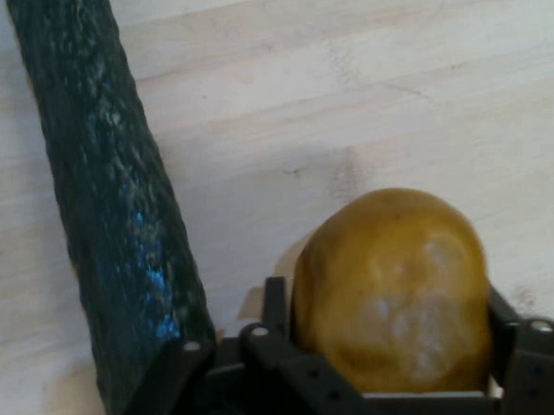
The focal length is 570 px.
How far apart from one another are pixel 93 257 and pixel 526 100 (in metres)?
0.19

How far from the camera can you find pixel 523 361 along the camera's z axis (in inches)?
4.62

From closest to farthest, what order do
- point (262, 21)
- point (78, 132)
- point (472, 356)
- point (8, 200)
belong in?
point (472, 356) → point (78, 132) → point (8, 200) → point (262, 21)

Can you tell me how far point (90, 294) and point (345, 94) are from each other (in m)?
0.13

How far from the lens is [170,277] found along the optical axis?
0.18m

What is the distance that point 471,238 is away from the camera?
0.496ft

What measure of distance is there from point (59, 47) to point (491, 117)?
0.561 feet

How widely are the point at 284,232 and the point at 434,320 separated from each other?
0.09 meters

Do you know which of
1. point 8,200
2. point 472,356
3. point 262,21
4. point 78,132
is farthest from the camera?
point 262,21

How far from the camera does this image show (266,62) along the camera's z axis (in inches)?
9.38

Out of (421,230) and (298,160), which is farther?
(298,160)

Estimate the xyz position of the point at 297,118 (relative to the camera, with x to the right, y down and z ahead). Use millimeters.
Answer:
(9, -37, 234)

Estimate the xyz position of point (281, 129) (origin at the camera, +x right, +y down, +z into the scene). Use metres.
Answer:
(0.002, -0.032, 0.232)

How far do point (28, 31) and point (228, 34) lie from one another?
3.06 inches

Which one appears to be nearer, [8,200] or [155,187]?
[155,187]

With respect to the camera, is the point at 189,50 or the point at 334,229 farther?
the point at 189,50

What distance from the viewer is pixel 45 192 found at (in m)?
0.22

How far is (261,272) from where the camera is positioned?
0.22 meters

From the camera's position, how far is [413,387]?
0.14 meters

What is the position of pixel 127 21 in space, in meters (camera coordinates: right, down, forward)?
(-0.062, -0.077, 0.236)

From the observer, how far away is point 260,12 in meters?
0.24

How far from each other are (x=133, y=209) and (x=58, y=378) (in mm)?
71

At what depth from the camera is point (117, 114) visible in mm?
194
